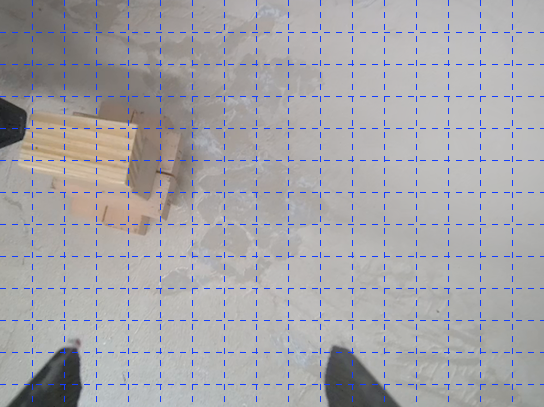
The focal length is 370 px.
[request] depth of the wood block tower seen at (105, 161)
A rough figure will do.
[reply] 17 centimetres
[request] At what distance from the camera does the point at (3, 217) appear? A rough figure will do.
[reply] 23 centimetres
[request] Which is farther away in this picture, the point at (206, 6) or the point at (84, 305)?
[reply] The point at (206, 6)
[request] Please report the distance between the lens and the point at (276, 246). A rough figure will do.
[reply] 24 centimetres
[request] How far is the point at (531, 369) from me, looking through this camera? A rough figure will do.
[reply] 23 centimetres
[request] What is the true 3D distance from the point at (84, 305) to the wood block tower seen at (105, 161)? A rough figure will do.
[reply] 11 centimetres
